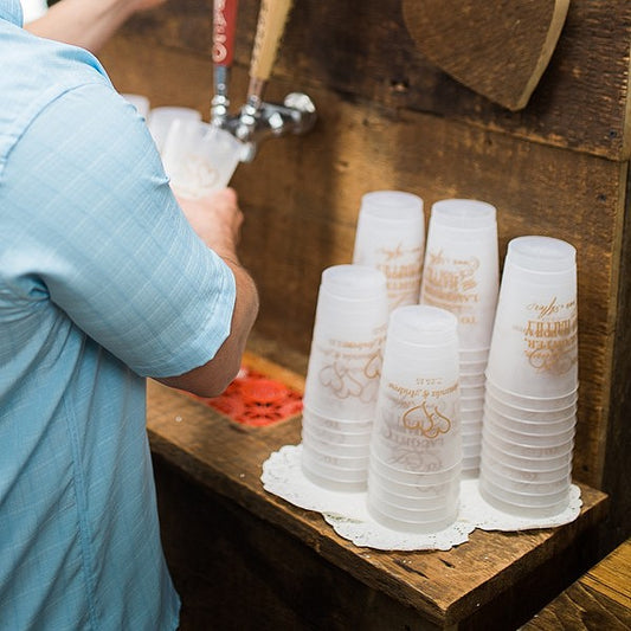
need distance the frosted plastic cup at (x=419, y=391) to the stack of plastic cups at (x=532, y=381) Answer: 0.4 ft
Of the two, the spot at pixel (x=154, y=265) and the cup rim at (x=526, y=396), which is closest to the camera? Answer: the spot at pixel (x=154, y=265)
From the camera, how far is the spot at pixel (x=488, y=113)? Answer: 5.1 ft
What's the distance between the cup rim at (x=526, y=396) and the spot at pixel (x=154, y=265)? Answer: 1.3 ft
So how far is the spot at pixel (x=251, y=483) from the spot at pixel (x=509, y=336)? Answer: 1.0 ft
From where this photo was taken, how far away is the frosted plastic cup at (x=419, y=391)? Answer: 4.6 ft
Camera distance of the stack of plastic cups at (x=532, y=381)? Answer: 4.7 ft
